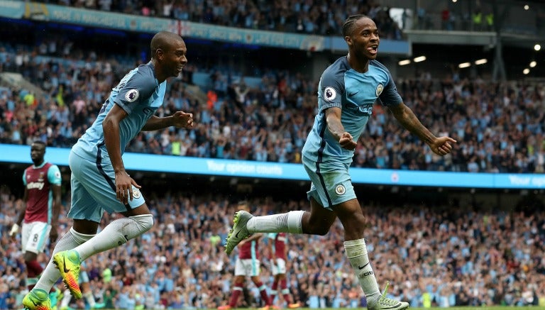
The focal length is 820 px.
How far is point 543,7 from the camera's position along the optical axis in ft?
144

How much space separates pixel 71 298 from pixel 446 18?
86.9 feet

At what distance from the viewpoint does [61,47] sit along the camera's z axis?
112ft

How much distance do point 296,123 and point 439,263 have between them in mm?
8264

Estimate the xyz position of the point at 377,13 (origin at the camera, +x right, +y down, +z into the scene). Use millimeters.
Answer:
(5058, -6778, 39594)

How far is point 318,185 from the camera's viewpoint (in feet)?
26.3

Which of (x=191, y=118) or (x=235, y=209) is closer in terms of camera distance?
(x=191, y=118)

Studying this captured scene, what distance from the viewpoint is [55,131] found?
88.8ft

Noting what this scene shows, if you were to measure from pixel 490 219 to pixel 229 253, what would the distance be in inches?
1136

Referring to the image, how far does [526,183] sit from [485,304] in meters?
9.36

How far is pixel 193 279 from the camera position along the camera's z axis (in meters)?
24.6

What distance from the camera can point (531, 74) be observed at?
152 ft

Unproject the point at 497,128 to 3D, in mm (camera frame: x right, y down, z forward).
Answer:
(10199, -1221, 37344)

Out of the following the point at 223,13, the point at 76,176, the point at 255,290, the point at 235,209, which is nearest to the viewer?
the point at 76,176

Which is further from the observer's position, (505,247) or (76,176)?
(505,247)

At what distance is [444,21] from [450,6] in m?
1.56

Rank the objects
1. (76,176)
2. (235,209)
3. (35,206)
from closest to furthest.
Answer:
1. (76,176)
2. (35,206)
3. (235,209)

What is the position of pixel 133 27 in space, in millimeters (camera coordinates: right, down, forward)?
(-5794, -5308, 34281)

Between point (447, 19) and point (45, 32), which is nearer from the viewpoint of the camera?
point (45, 32)

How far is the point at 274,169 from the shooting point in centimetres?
3169

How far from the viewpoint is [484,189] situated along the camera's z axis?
121 ft

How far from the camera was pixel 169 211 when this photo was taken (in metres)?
28.5

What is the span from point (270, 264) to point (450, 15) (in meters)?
20.5
